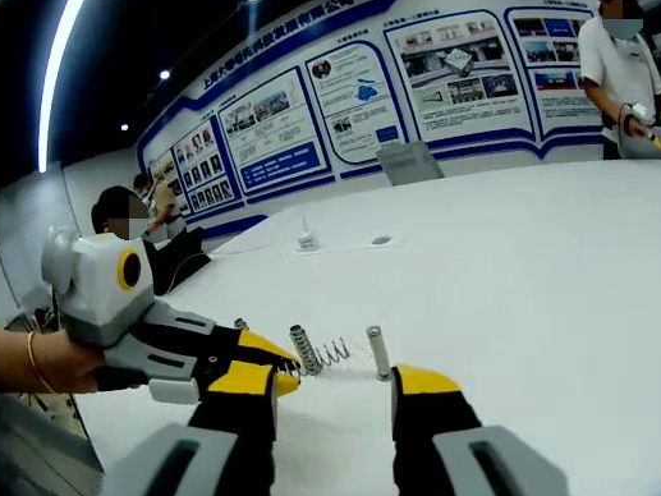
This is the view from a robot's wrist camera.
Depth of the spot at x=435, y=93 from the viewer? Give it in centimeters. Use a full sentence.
The z-distance from the camera to the spot at x=435, y=93 is 172.7 centimeters.
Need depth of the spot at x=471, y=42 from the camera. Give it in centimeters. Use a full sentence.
The spot at x=471, y=42 appears at a camera distance of 138.7 centimeters.
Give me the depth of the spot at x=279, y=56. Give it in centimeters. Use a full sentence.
Along the camera's viewing axis, the spot at x=279, y=56 is 207.4 centimeters out.
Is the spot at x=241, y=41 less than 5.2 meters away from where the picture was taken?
yes
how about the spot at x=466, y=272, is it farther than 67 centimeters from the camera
no
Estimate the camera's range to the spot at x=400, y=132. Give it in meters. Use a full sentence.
The spot at x=400, y=132 sits 2.003 meters from the camera.
